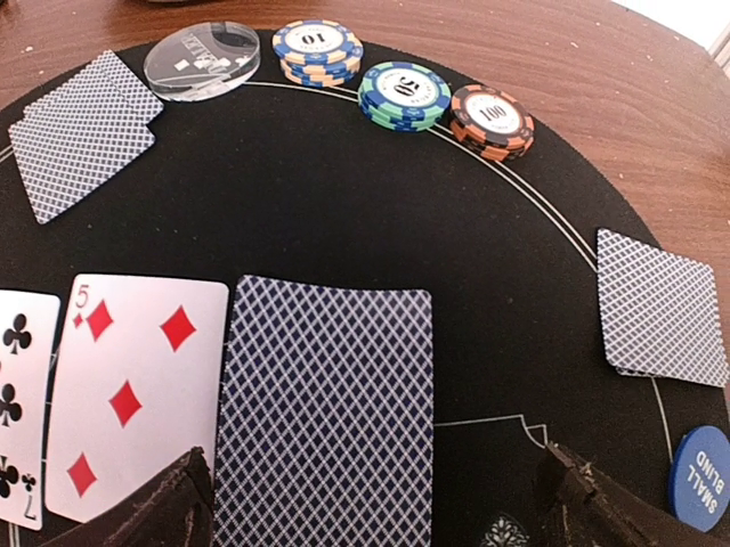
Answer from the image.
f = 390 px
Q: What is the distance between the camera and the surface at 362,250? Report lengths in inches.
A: 5.2 in.
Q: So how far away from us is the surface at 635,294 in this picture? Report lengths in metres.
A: 0.139 m.
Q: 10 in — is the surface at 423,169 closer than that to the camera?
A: Yes.
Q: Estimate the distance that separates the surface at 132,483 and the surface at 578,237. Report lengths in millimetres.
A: 188 mm.
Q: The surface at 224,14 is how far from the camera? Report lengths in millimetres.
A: 194 mm.
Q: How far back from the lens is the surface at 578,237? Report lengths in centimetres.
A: 14.8 cm.
